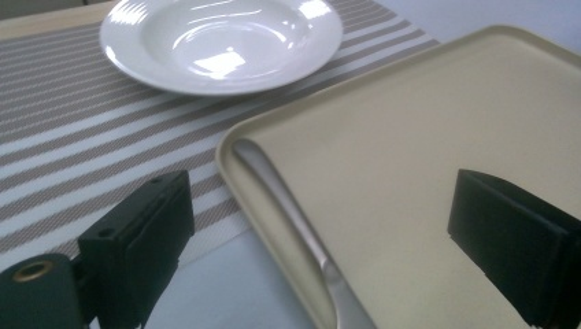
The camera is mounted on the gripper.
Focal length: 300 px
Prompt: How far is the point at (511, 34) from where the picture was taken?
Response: About 0.341 metres

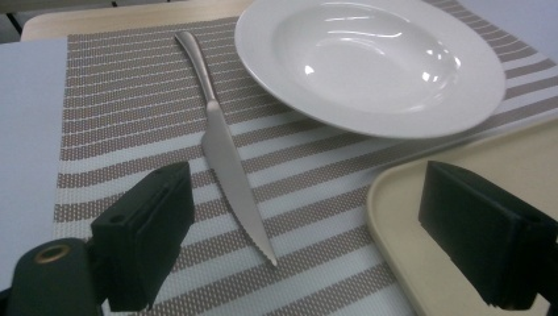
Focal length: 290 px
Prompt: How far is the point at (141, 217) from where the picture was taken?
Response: About 0.066 metres

